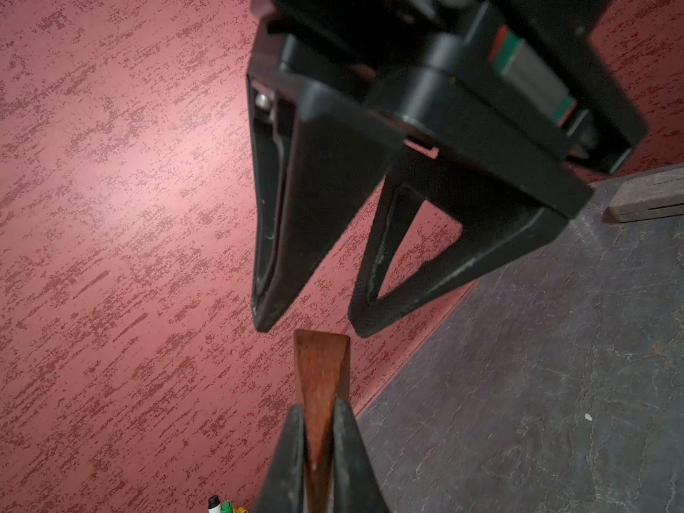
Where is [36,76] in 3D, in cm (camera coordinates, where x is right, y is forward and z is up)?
(-48.2, 41.0, 26.6)

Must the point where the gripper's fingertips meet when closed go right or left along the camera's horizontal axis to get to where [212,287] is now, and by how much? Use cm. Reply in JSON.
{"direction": "left", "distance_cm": 21.9}

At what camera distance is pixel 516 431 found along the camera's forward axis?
1.141 ft

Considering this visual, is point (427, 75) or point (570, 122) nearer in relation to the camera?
point (427, 75)

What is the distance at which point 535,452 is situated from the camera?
12.59 inches

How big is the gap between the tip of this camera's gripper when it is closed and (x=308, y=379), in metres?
0.012

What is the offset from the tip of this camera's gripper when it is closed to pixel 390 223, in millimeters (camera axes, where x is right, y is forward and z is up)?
(28, 27, 63)

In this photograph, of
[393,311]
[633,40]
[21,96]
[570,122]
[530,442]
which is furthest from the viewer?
[633,40]

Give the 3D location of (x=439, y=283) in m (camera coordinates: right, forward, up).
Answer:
(0.031, 0.095, -0.008)

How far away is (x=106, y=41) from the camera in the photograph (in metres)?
0.440

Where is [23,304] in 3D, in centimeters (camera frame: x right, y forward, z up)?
(-49.4, 40.3, -7.0)

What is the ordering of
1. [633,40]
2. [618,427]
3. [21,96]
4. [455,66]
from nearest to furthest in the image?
1. [455,66]
2. [618,427]
3. [21,96]
4. [633,40]

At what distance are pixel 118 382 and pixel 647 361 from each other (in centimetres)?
69.1

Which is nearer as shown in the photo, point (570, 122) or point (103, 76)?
point (570, 122)

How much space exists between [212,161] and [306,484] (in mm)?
510

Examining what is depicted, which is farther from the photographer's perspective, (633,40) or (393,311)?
(633,40)

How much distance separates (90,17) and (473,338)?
0.804 meters

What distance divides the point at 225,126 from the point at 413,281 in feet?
1.662

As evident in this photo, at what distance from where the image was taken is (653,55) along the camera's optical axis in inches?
19.29

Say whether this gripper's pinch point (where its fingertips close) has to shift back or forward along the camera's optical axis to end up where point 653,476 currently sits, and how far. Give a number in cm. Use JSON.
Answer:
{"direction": "forward", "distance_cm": 16.1}

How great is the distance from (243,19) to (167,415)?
0.667 meters

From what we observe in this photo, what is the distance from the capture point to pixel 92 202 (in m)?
0.431

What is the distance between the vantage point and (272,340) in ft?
1.692

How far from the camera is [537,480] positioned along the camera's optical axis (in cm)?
30.0

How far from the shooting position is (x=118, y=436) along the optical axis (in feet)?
1.445

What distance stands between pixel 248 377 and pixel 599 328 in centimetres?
51.0

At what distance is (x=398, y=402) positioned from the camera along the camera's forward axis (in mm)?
501
